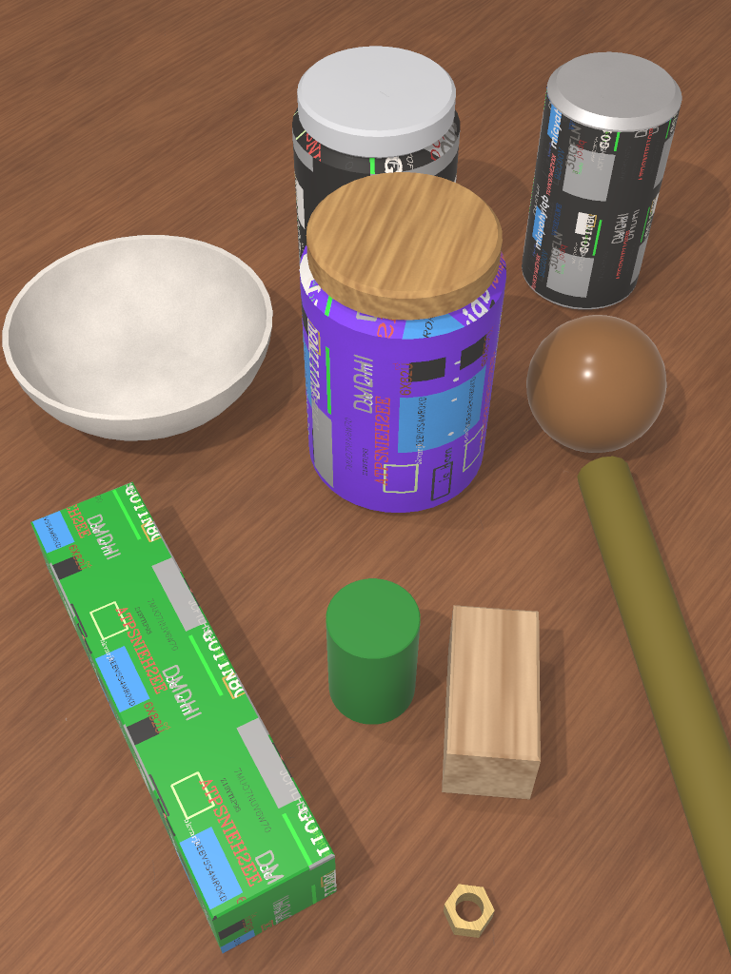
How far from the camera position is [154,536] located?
0.49 m

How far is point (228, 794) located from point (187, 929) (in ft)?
0.18

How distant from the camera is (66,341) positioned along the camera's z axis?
1.961ft

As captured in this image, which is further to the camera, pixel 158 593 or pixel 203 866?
pixel 158 593

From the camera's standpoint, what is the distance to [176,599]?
18.47 inches

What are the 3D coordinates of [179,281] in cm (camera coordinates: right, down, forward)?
(-10.0, -11.1, 61.4)

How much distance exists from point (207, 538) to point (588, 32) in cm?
50.8

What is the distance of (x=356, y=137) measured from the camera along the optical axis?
0.53 metres

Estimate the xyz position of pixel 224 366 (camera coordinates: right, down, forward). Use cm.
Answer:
(-7.4, -6.3, 59.7)

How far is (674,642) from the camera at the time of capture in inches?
18.59

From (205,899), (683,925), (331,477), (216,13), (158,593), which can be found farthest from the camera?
(216,13)

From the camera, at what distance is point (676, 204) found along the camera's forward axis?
0.70 m

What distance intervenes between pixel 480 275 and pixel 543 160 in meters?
0.17

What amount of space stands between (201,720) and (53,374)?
0.755 ft

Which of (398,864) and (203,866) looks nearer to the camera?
(203,866)

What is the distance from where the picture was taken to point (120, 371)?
0.60 m

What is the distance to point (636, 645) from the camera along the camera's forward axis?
0.48 meters
